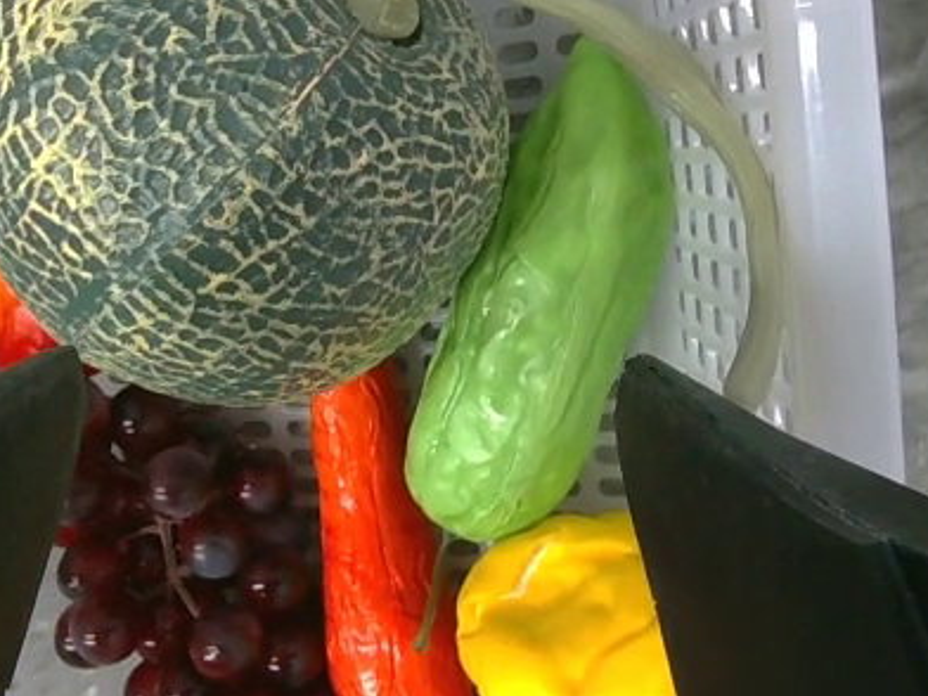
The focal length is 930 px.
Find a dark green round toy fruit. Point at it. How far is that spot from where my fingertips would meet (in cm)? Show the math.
Where the fingertips would meet: at (342, 373), depth ~ 14.9 cm
Dark green round toy fruit: at (233, 190), depth ~ 15.7 cm
Ahead = object depth - fingertip depth = 15.7 - 14.9 = 0.8 cm
Right of the fingertips ~ -1.9 cm
Down from the fingertips ~ -3.0 cm
Straight-line distance = sqrt(ahead**2 + right**2 + down**2) = sqrt(0.8**2 + (-1.9)**2 + (-3.0)**2) = 3.6 cm
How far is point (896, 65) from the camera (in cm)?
23.0
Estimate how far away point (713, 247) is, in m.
0.202
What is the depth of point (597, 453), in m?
0.264
